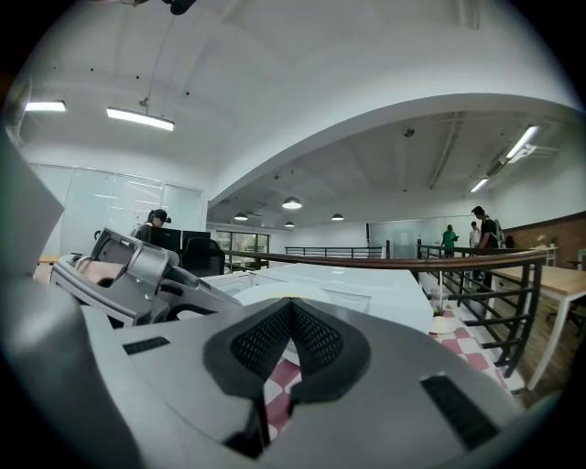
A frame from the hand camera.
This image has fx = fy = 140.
Looking at this photo, is the spot at (198, 126) farther from the camera than the brown-topped black metal railing @ (411, 262)?
Yes

depth from camera for the spot at (236, 121)
Approximately 2.40 metres

Let me know the depth of the spot at (210, 169).
Approximately 3.03 metres

